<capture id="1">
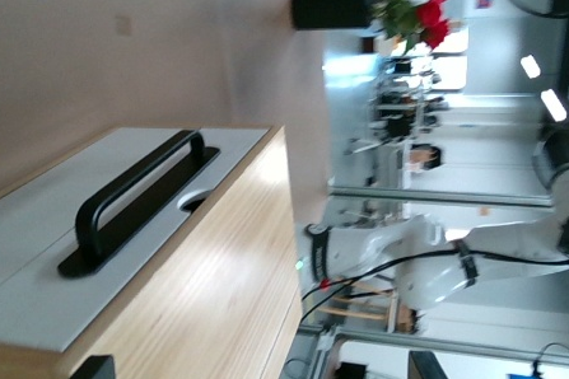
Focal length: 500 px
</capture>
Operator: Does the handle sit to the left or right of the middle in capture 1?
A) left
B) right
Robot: A
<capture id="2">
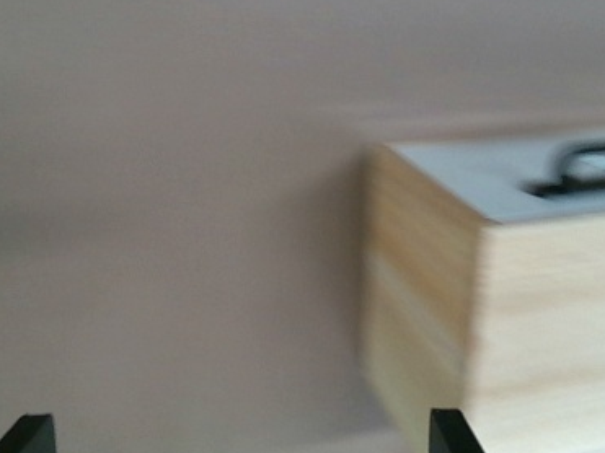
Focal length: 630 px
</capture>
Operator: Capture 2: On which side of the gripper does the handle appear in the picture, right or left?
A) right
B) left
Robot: A
